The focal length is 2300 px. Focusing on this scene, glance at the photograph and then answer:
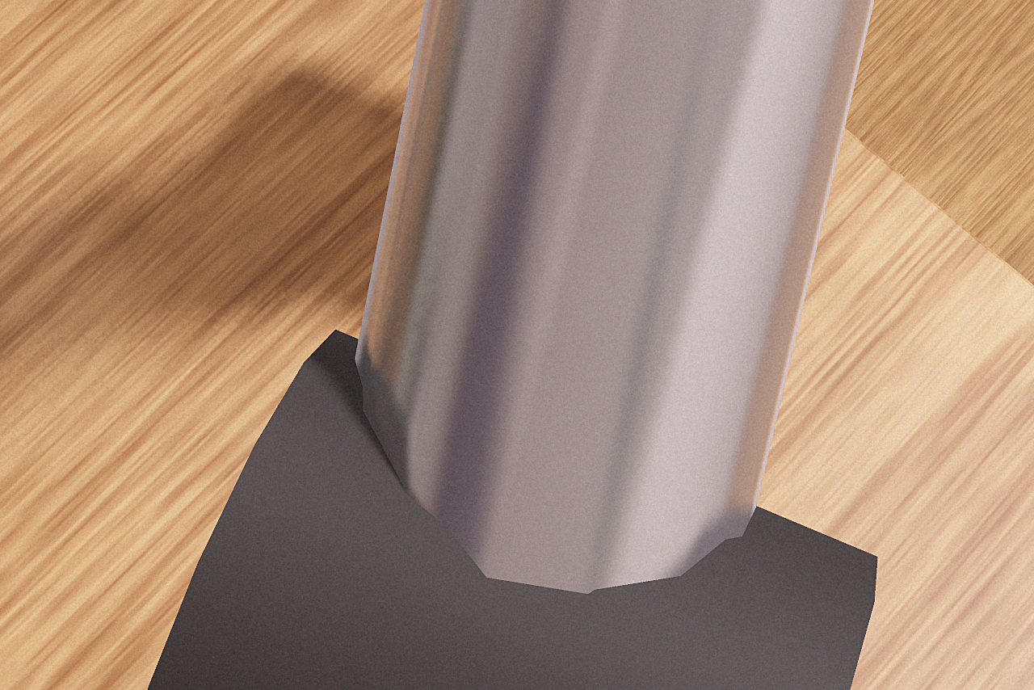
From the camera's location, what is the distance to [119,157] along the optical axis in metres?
0.850

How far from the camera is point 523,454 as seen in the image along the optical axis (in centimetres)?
30.6

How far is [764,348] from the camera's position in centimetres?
31.6

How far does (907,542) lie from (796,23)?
21.47 inches

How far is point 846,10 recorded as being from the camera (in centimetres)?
30.7

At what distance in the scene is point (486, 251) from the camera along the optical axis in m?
0.305

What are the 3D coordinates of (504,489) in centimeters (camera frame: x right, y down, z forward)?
(-0.2, 1.9, 30.7)

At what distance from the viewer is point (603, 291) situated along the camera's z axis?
11.87 inches

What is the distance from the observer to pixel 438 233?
0.310 metres

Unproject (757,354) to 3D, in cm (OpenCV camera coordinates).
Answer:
(3.3, 0.1, 31.4)

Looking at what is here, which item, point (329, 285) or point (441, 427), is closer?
point (441, 427)

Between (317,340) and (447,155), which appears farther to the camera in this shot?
(317,340)

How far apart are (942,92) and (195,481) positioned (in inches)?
44.72

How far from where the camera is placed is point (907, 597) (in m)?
0.817

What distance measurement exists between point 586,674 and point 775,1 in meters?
0.092

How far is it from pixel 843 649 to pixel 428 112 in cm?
9.2

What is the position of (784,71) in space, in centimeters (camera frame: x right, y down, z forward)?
(3.5, -3.6, 30.1)

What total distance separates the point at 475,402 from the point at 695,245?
0.118 ft

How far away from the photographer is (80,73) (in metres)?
0.860

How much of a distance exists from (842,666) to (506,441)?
0.055 m

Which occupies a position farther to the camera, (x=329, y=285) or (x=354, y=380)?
(x=329, y=285)
